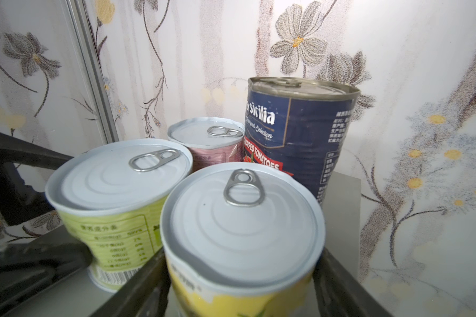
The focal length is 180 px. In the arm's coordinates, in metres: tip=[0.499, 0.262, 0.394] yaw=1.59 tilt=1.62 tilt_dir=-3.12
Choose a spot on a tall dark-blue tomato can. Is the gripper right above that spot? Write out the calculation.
Tall dark-blue tomato can: at (299, 111)
Going straight down, the gripper lands at: (239, 255)
Error right in the picture ≈ 0.030 m
Error up in the picture ≈ 0.030 m
Picture right, in the arm's axes = (cos(yaw), sin(yaw)) = (cos(1.59), sin(1.59)) = (-0.019, 1.000)
Picture up, in the arm's axes = (-sin(yaw), cos(yaw)) = (-1.000, -0.019)
Move = error right · picture right + error up · picture up = 0.030 · (-0.019, 1.000) + 0.030 · (-1.000, -0.019) = (-0.031, 0.029) m
Goal = tip + move = (0.499, 0.262) + (-0.031, 0.029) = (0.468, 0.291) m
Distance to move = √((-0.031)² + 0.029²) = 0.042 m
Lined up (within 0.02 m)? 0.042 ≥ 0.02, so no
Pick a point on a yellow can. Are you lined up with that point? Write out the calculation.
Yellow can: at (107, 190)
Going straight down, the gripper lands at: (239, 255)
Error right in the picture ≈ -0.072 m
Error up in the picture ≈ 0.015 m
Picture right, in the arm's axes = (cos(yaw), sin(yaw)) = (cos(1.59), sin(1.59)) = (-0.019, 1.000)
Picture up, in the arm's axes = (-sin(yaw), cos(yaw)) = (-1.000, -0.019)
Move = error right · picture right + error up · picture up = -0.072 · (-0.019, 1.000) + 0.015 · (-1.000, -0.019) = (-0.014, -0.072) m
Goal = tip + move = (0.499, 0.262) + (-0.014, -0.072) = (0.485, 0.190) m
Distance to move = √((-0.014)² + (-0.072)²) = 0.073 m
Lined up (within 0.02 m)? 0.073 ≥ 0.02, so no
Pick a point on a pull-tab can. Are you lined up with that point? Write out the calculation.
Pull-tab can: at (212, 136)
Going straight down, the gripper lands at: (239, 255)
Error right in the picture ≈ -0.025 m
Error up in the picture ≈ 0.090 m
Picture right, in the arm's axes = (cos(yaw), sin(yaw)) = (cos(1.59), sin(1.59)) = (-0.019, 1.000)
Picture up, in the arm's axes = (-sin(yaw), cos(yaw)) = (-1.000, -0.019)
Move = error right · picture right + error up · picture up = -0.025 · (-0.019, 1.000) + 0.090 · (-1.000, -0.019) = (-0.090, -0.027) m
Goal = tip + move = (0.499, 0.262) + (-0.090, -0.027) = (0.409, 0.235) m
Distance to move = √((-0.090)² + (-0.027)²) = 0.094 m
Lined up (within 0.02 m)? 0.094 ≥ 0.02, so no
